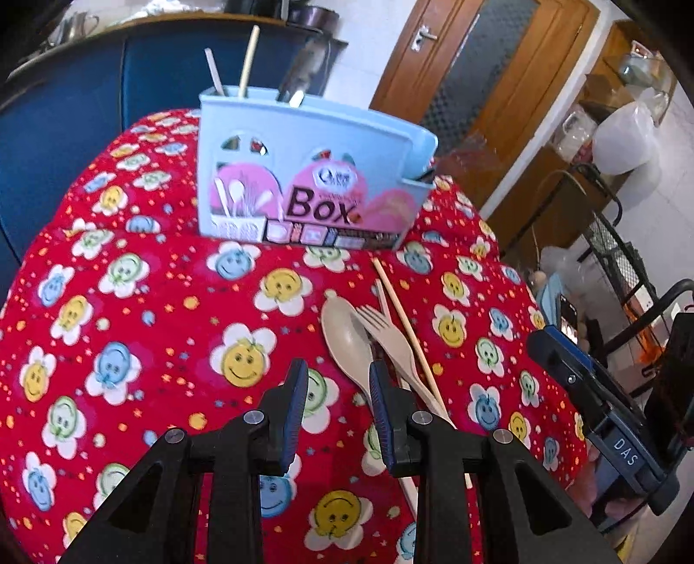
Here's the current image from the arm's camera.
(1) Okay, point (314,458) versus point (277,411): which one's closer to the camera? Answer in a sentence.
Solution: Pretty sure it's point (277,411).
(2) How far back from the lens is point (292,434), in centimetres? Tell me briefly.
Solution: Somewhere near 8 cm.
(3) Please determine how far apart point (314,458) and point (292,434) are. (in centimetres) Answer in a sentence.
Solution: It's about 6 cm.
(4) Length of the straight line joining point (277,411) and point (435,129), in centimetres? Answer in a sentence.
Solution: It comes to 157 cm.
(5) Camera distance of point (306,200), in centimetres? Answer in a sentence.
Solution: It's roughly 18 cm from the lens.
